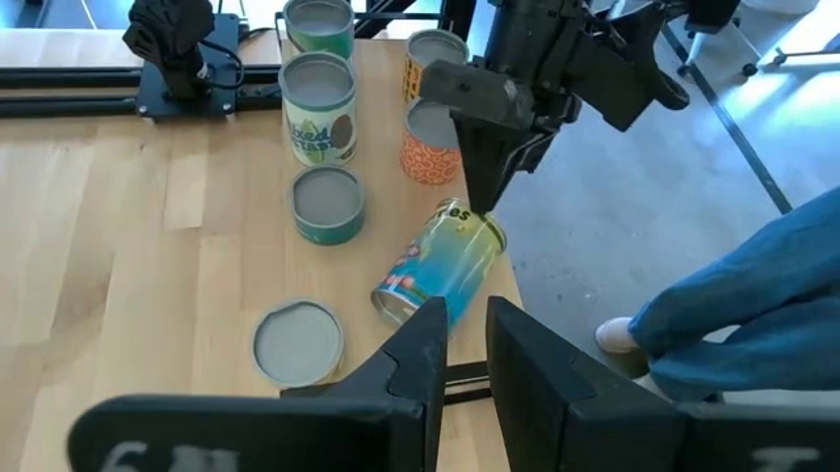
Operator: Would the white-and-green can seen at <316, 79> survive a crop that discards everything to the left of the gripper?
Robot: no
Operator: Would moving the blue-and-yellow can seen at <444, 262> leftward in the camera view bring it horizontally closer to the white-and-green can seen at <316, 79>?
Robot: yes
